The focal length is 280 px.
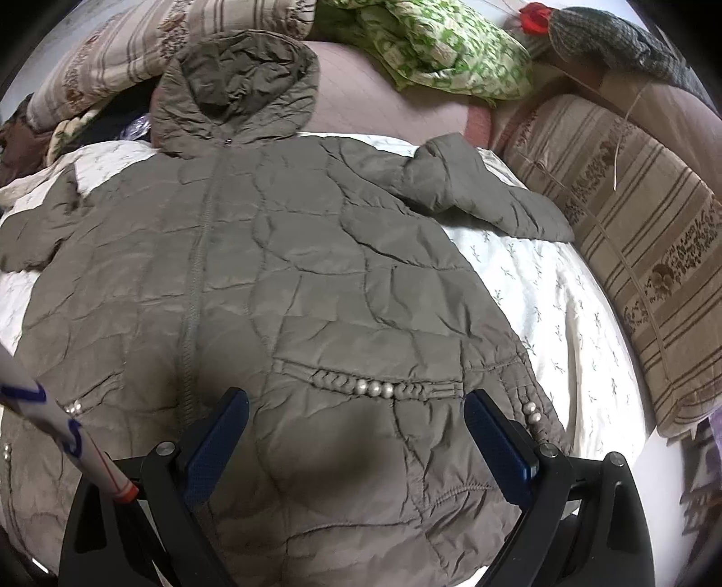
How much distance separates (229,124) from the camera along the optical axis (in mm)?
389

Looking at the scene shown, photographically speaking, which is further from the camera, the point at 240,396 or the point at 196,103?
the point at 196,103

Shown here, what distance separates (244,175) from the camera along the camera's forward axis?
0.314 meters

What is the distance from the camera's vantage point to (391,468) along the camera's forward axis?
6.21 inches

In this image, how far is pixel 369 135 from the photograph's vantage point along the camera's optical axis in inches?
19.34

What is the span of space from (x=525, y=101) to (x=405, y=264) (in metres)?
0.643

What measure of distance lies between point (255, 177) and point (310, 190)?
0.079 meters

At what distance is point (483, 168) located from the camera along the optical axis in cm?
36.7

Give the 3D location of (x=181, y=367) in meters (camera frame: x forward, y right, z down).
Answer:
(0.168, -0.126, 0.040)

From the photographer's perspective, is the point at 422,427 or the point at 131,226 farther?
the point at 131,226

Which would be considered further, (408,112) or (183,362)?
(408,112)

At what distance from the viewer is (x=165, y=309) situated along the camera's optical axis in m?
0.191

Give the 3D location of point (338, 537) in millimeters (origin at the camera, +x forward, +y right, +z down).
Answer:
(125, -11, 134)

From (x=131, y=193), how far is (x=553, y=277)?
0.634 metres

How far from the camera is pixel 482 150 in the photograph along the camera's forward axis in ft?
1.814

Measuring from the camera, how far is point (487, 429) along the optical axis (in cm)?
8.8

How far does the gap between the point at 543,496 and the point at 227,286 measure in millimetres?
240

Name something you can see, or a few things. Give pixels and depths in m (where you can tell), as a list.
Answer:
- olive quilted hooded jacket (280, 289): 0.223 m
- striped cushion (654, 253)
- white bedspread (564, 316): 0.308 m
- beaded pocket (375, 387): 0.187 m
- green patterned cloth (442, 50)
